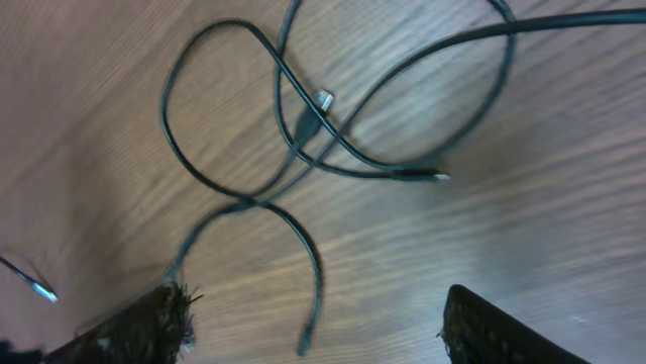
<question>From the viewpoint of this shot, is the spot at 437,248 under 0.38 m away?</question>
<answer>Yes</answer>
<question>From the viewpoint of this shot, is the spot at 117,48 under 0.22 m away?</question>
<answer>No</answer>
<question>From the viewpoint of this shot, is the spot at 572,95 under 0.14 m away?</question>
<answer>No</answer>
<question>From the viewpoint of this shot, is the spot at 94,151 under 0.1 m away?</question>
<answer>No</answer>
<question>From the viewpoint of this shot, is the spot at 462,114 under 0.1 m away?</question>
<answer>No</answer>
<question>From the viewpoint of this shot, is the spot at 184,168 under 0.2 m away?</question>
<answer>No</answer>
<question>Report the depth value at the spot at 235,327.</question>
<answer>Approx. 0.321 m</answer>
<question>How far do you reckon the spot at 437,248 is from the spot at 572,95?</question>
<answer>Approx. 0.125 m</answer>
